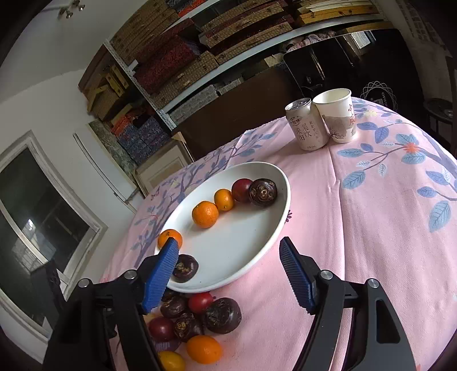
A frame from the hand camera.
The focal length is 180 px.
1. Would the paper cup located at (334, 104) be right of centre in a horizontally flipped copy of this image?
No
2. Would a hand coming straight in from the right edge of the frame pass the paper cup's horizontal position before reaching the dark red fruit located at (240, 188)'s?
Yes
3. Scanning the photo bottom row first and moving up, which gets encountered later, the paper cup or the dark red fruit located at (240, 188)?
The paper cup
